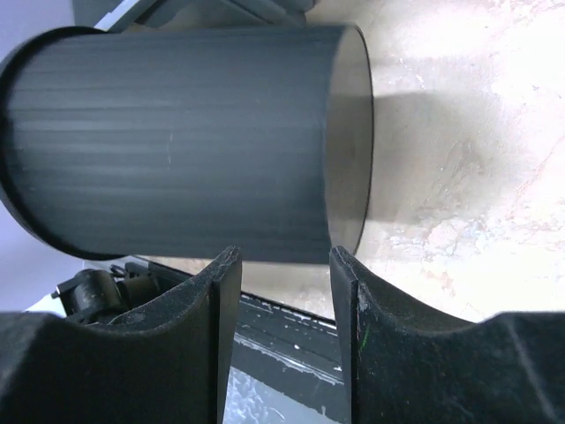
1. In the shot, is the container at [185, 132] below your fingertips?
No.
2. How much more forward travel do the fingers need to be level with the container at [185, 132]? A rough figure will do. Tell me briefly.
The container at [185, 132] is 0.09 m ahead.
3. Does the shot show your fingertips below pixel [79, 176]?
Yes.
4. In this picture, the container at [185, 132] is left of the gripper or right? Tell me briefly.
Pretty sure it's left.
